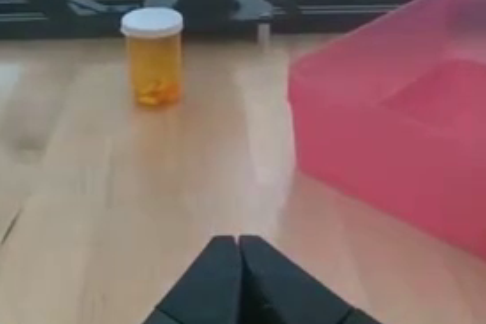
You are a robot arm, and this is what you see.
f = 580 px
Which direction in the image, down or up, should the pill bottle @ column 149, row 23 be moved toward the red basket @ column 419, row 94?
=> Down.
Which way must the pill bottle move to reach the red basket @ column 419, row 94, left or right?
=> Right.
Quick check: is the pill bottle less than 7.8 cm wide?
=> Yes.
